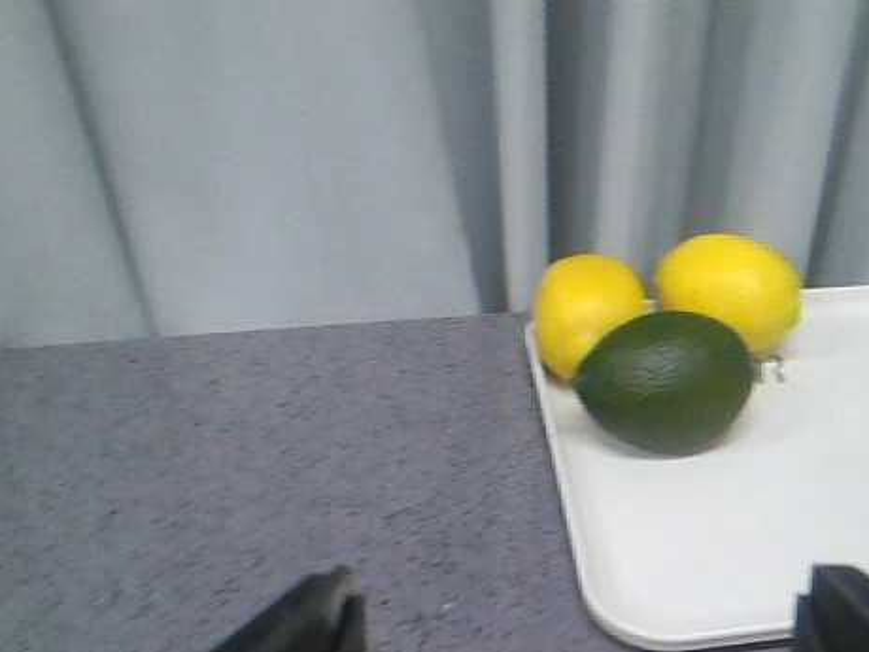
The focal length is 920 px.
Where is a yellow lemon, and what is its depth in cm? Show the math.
Position in the image: (730, 278)
Opposite edges: (669, 253), (797, 318)
Size in the image = √((797 − 669)² + (318 − 253)²) = 144 px
Physical size ≈ 8.0 cm
Depth = focal length × physical size / size in the image = 920 × 8.0 / 144 = 51.1 cm
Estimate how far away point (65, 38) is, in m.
0.454
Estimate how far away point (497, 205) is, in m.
0.556
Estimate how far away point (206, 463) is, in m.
0.446
